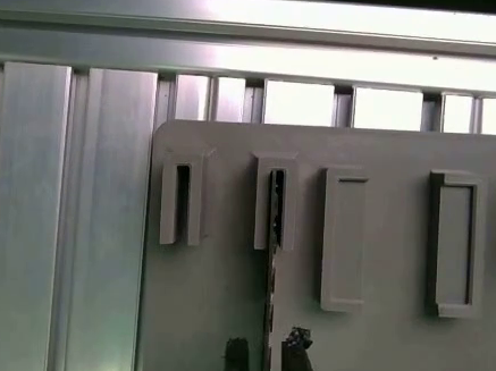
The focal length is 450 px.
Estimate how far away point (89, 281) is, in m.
0.201
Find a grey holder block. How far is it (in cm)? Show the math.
Position in the image: (456, 191)
Edges: (455, 317), (458, 173)
Apparent span = √((458 − 455)² + (317 − 173)²) = 144 px
Actual span ≈ 5.9 cm
Distance from the camera = focal length × actual span / apparent span = 450 × 5.9 / 144 = 18.4 cm
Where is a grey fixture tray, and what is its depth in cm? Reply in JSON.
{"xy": [415, 280], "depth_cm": 19.3}
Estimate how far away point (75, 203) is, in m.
0.201
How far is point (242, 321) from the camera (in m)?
0.196
